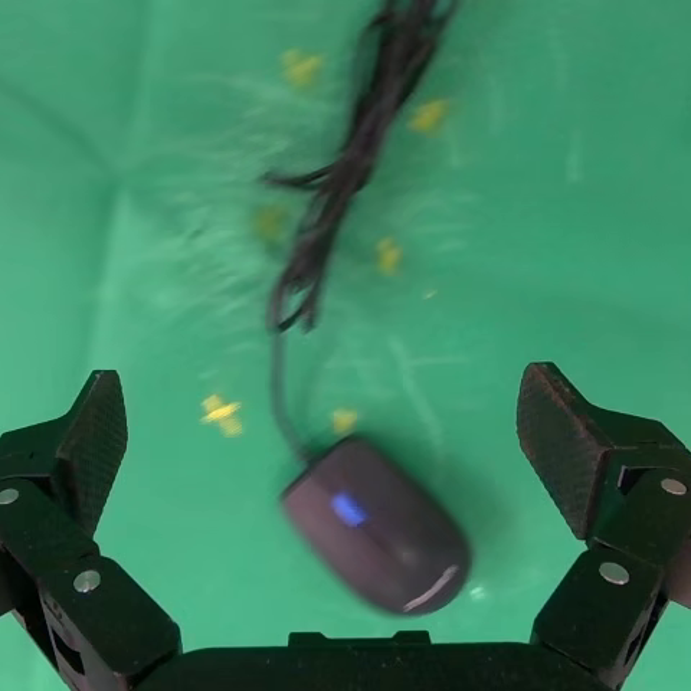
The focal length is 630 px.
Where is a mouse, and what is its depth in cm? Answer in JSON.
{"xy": [363, 511], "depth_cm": 28.6}
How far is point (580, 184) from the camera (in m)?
0.27
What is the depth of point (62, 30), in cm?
22.1
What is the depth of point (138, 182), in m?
0.24
